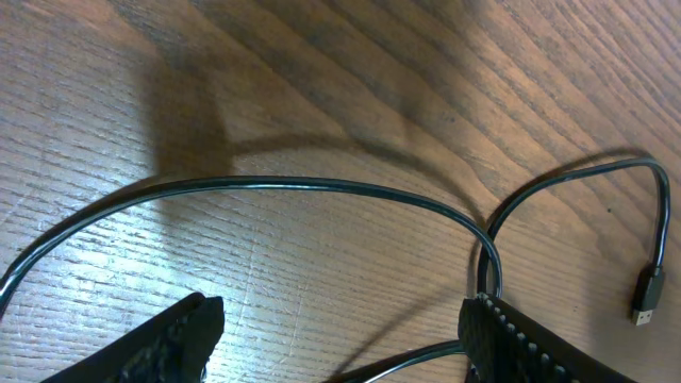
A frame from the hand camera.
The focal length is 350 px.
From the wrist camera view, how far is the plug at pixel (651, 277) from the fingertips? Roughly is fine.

242 mm

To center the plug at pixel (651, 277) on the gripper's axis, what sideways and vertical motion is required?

right by 203 mm, down by 77 mm

